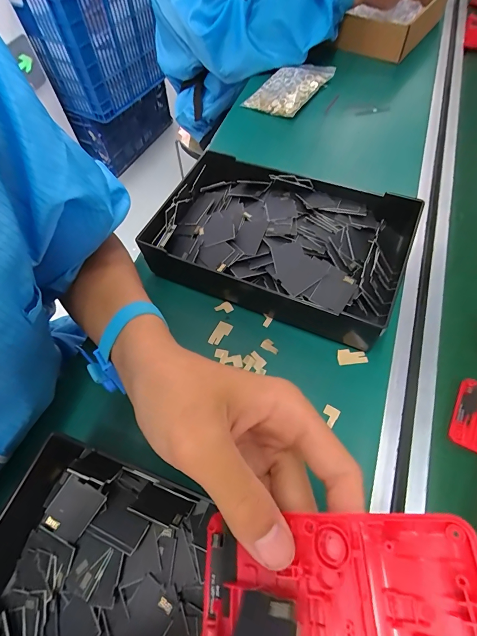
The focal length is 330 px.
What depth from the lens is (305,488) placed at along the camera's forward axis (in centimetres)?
17.9

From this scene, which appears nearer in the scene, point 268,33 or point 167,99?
point 268,33

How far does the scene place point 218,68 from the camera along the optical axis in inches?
23.92

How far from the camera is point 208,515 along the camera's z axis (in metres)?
0.26

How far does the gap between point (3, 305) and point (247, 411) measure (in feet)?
0.56

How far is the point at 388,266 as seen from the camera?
0.34 metres

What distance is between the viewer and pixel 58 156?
21.3cm

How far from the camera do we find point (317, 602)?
0.453 feet

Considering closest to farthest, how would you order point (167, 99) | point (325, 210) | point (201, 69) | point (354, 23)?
1. point (325, 210)
2. point (354, 23)
3. point (201, 69)
4. point (167, 99)

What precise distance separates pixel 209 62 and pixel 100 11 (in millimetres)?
822

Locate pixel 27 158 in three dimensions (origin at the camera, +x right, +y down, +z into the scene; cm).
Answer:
(-13.4, -10.1, 21.0)

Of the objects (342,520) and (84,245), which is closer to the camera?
(342,520)

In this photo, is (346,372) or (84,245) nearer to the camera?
(84,245)

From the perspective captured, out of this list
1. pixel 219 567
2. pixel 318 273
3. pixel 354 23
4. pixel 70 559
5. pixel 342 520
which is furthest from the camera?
pixel 354 23

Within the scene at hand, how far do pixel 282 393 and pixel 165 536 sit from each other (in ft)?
0.51

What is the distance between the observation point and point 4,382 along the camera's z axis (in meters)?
0.23

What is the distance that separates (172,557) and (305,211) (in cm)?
32.4

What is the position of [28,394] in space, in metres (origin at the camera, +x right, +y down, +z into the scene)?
(-0.161, 0.059, 0.256)

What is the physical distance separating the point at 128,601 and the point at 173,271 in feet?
0.90

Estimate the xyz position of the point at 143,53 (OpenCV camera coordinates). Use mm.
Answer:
(-361, -1010, 1254)

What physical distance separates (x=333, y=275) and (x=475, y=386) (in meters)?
0.16

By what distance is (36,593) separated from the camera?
22.6 cm

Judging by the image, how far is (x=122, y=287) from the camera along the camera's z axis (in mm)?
269
